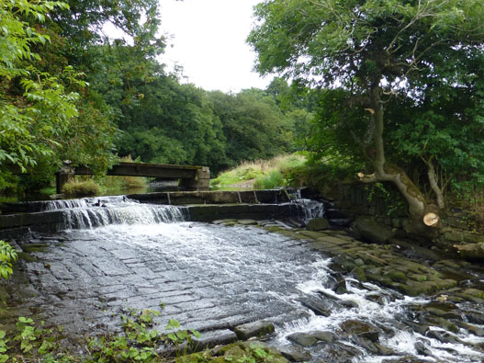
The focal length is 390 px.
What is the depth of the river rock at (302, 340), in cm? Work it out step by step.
Opposite edges: (289, 334), (316, 344)
Actual span ≈ 32.4 cm
Span in the image = √((316 − 289)² + (344 − 334)²) = 29 px
Depth = focal length × actual span / span in the image = 390 × 32.4 / 29 = 435.7 cm
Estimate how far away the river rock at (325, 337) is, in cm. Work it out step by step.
Opposite edges: (311, 335), (336, 336)
Actual span ≈ 28.3 cm
Span in the image = √((336 − 311)² + (336 − 335)²) = 25 px
Depth = focal length × actual span / span in the image = 390 × 28.3 / 25 = 441.5 cm
